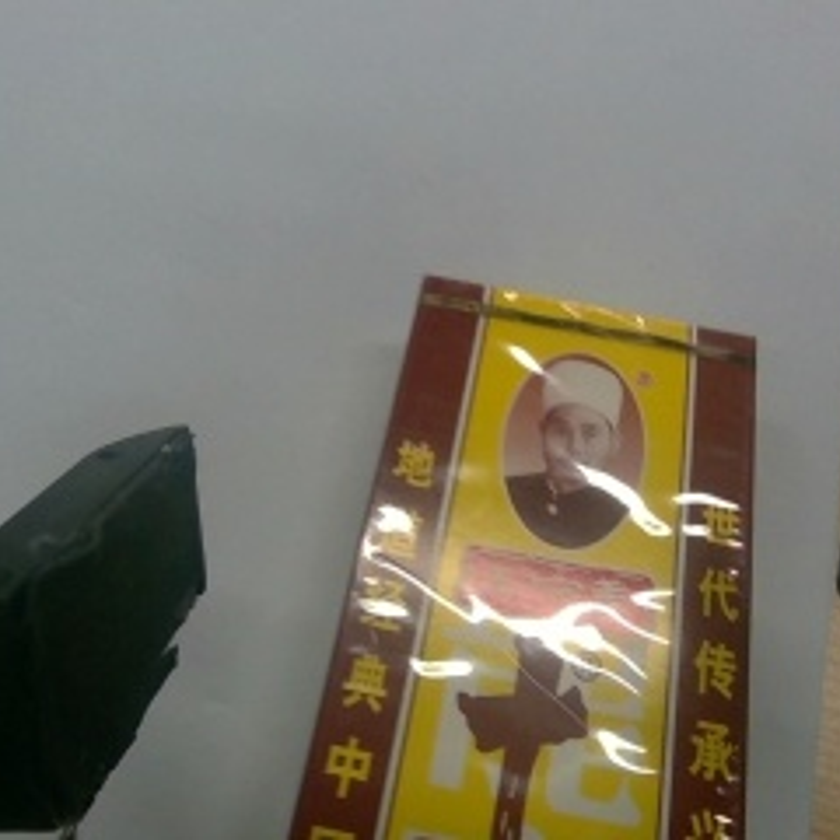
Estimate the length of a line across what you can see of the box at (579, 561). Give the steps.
Actual size ≈ 5.8 cm
Opposite edges: (357, 558), (748, 565)
Size in the image = √((748 - 357)² + (565 - 558)²) = 391 px
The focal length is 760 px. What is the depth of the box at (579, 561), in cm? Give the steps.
Depth = focal length · actual size / size in the image = 760 · 5.8 / 391 = 11.3 cm
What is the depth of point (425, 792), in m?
0.099
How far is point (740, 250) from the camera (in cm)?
16.7
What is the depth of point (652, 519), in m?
0.116
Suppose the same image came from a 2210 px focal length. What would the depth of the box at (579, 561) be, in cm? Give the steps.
Depth = focal length · actual size / size in the image = 2210 · 5.8 / 391 = 32.8 cm
